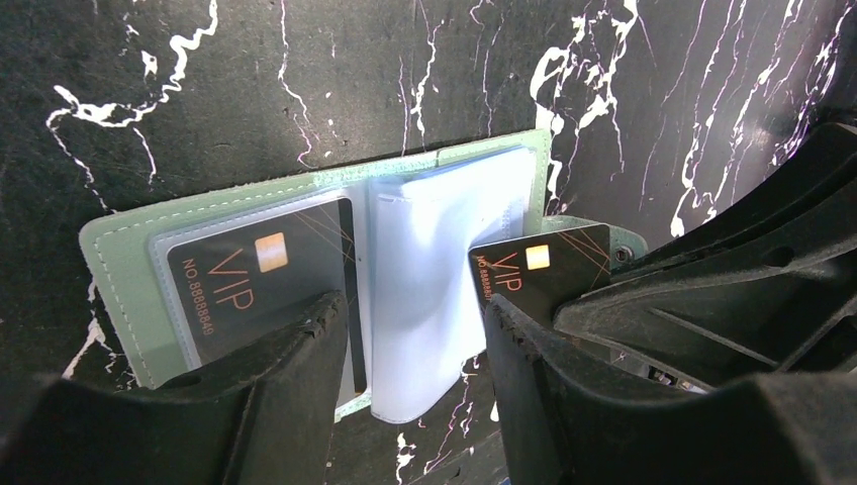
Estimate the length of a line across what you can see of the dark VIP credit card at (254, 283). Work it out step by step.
True span ≈ 5.2 cm
Edges: (179, 293), (355, 271)
Apparent span = √((355 - 179)² + (293 - 271)²) = 177 px
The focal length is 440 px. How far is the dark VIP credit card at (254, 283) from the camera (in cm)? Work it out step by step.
Distance from the camera = focal length · true span / apparent span = 440 · 5.2 / 177 = 12.9 cm
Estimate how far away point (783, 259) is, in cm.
14.3
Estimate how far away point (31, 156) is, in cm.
9.2
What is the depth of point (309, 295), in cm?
13.9
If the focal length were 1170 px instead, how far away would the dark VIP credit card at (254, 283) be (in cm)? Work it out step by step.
Distance from the camera = focal length · true span / apparent span = 1170 · 5.2 / 177 = 34.4 cm
